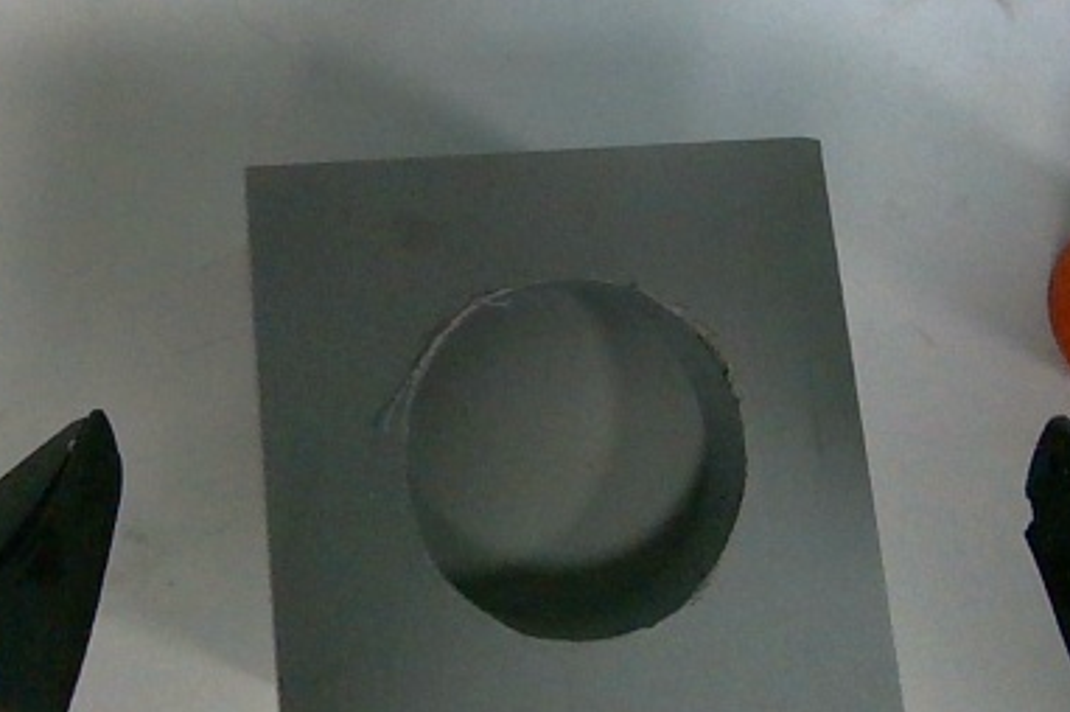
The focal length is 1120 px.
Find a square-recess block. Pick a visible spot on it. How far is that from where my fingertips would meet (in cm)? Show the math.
Where the fingertips would meet: at (547, 428), depth ≈ 10.2 cm
Square-recess block: at (578, 548), depth ≈ 16.7 cm
Ahead = object depth - fingertip depth = 16.7 - 10.2 = 6.5 cm
Right of the fingertips ≈ 1.0 cm
Down from the fingertips ≈ 3.2 cm
Total distance = sqrt(ahead^2 + right^2 + down^2) = sqrt(6.5^2 + 1.0^2 + 3.2^2) = 7.3 cm
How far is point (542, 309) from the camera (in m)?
0.170
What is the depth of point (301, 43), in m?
0.247
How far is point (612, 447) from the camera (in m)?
0.171
